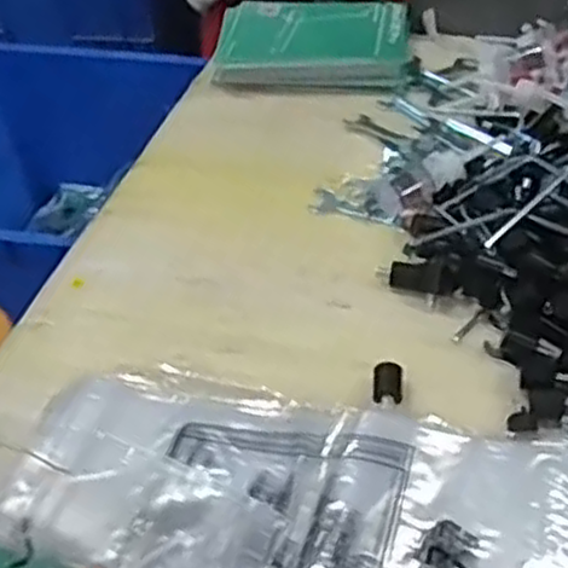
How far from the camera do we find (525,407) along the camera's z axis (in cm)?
54.7

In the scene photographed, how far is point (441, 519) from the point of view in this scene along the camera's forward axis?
1.614 ft

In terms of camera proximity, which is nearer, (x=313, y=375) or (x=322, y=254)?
(x=313, y=375)

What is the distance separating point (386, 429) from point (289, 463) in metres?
0.062

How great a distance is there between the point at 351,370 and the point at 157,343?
13.9cm

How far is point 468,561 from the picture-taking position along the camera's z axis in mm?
474

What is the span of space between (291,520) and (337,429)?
63 mm

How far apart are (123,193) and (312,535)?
396 millimetres

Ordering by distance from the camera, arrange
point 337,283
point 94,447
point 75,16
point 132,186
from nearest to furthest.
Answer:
point 94,447, point 337,283, point 132,186, point 75,16

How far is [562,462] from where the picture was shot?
494mm

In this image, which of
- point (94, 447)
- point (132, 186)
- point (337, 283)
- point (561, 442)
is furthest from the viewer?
point (132, 186)

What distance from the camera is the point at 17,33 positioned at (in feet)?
6.949

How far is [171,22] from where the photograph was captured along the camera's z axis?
2.077 m

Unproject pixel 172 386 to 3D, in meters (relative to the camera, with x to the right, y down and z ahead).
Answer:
(-0.073, 0.068, 0.591)

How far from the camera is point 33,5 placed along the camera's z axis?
6.773ft

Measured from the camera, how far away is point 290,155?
787 millimetres

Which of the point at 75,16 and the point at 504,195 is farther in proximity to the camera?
the point at 75,16

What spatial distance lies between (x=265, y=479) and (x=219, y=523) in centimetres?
3.7

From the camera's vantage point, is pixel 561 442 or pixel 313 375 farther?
pixel 313 375

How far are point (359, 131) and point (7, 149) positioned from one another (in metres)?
1.088

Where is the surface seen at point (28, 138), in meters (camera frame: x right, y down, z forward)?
(-0.489, -0.282, 1.748)

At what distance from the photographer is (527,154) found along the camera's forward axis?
69.2cm

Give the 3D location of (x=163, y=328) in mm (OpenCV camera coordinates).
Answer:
(-85, 32, 639)
